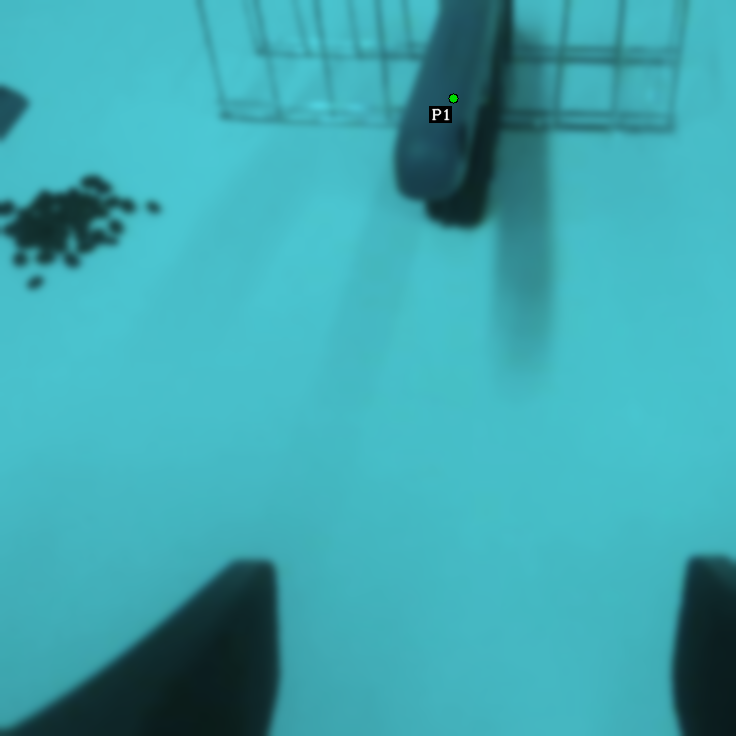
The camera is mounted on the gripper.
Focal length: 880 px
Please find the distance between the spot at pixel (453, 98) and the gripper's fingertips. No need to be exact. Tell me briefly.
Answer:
0.29 metres.
